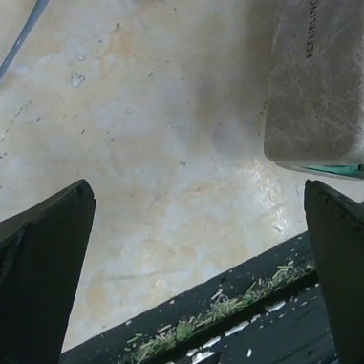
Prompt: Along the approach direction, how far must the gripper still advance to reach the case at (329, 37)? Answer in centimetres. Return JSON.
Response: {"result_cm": 6.1}

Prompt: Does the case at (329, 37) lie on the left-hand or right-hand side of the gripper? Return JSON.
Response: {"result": "right"}

